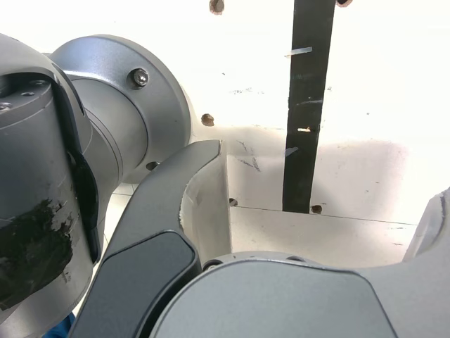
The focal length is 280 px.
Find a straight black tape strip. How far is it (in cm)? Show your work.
Location: (307, 105)
Opposite edges: (288, 104), (322, 107)
Span in the image = sqrt((322 - 288)^2 + (107 - 104)^2) = 34 px
True span: about 2.0 cm
Distance from the camera = focal length * true span / span in the image = 280 * 2.0 / 34 = 16.5 cm
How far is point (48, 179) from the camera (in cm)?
9.5
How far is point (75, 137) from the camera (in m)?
0.107
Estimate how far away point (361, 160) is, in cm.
17.8
